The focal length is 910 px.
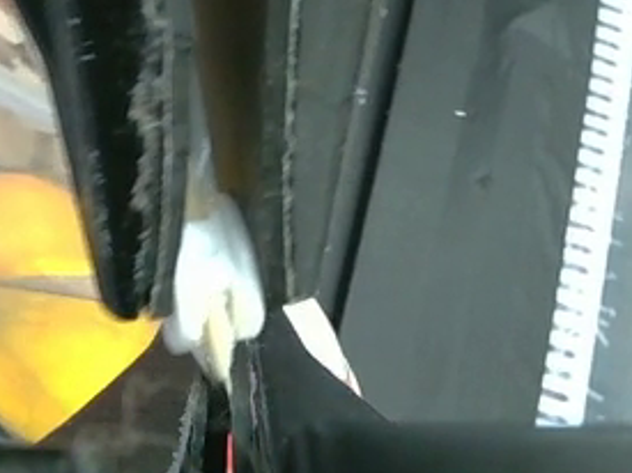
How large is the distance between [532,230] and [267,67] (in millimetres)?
410

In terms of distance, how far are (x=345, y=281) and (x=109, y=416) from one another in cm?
35.8

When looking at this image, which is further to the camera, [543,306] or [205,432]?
[543,306]

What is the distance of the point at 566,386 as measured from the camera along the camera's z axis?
455 millimetres

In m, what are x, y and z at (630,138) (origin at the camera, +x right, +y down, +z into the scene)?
(0.169, -0.053, 0.497)

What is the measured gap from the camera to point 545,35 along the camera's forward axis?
1.638 ft

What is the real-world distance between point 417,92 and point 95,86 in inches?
16.24

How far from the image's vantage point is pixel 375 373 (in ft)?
1.422

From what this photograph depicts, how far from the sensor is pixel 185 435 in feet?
0.271

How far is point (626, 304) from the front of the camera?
47.4 cm

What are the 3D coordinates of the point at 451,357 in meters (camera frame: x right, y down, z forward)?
(0.064, 0.057, 0.444)

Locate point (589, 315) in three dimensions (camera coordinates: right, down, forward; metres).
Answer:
(0.136, 0.039, 0.467)

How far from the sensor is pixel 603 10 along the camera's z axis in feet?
1.679

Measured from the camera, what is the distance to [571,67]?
0.498 meters

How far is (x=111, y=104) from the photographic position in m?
0.072

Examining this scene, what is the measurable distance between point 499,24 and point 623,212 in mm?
120

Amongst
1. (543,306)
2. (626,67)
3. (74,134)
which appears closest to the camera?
(74,134)

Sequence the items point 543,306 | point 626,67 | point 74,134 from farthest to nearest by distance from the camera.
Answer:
point 626,67 → point 543,306 → point 74,134

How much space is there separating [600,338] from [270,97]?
0.419m

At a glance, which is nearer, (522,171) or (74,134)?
(74,134)

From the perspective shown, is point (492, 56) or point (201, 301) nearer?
point (201, 301)

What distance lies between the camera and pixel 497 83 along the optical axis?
485 millimetres

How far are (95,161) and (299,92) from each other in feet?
0.061
